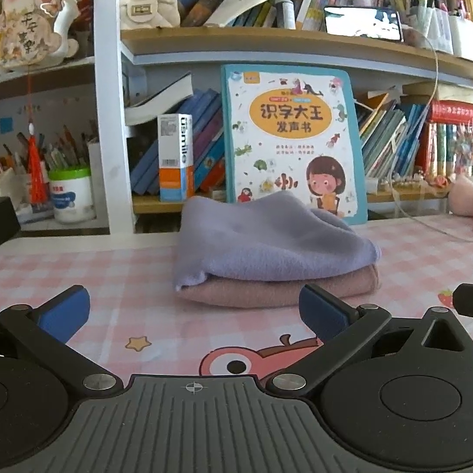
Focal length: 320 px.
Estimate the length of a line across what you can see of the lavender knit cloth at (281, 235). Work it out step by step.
Physical size ≈ 17.1 cm
Edges: (178, 244), (352, 230)
Apparent size = sqrt((352 - 178)^2 + (244 - 230)^2) = 175 px
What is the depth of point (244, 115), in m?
0.517
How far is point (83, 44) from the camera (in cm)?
50.3
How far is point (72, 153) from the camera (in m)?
0.656
